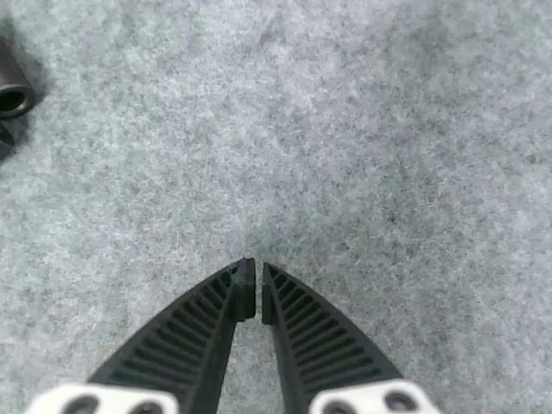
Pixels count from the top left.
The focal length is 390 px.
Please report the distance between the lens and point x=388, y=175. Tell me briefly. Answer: Point x=388, y=175 sits about 14.4 cm away.
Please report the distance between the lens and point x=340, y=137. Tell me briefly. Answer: Point x=340, y=137 sits about 14.5 cm away.
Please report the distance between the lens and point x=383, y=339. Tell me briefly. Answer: Point x=383, y=339 sits about 13.8 cm away.
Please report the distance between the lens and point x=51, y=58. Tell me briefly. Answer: Point x=51, y=58 sits about 14.5 cm away.
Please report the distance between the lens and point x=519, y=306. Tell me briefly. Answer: Point x=519, y=306 sits about 14.0 cm away.
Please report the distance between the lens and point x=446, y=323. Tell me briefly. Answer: Point x=446, y=323 sits about 13.9 cm away.
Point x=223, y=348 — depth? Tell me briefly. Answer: I'd estimate 10.1 cm.
